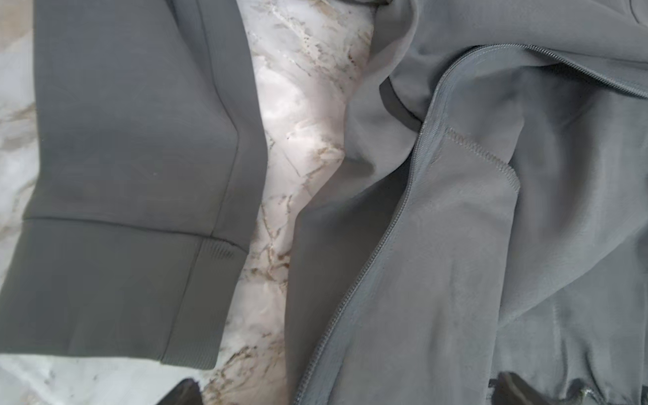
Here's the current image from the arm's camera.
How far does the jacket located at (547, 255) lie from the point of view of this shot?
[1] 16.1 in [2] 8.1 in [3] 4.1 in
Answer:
2
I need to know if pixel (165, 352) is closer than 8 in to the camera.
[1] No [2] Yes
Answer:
2
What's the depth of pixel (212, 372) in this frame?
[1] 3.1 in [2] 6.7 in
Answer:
2
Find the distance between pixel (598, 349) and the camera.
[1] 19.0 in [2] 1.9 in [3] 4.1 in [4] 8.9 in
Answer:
4
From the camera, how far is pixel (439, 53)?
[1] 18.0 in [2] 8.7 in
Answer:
2
